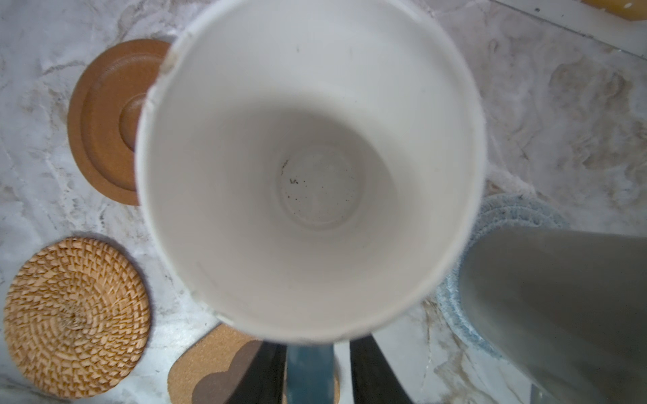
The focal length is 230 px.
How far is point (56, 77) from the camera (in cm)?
17.2
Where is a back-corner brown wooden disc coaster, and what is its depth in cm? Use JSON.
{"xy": [113, 85], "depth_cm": 16.1}
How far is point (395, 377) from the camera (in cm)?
6.5
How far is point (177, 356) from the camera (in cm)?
16.6
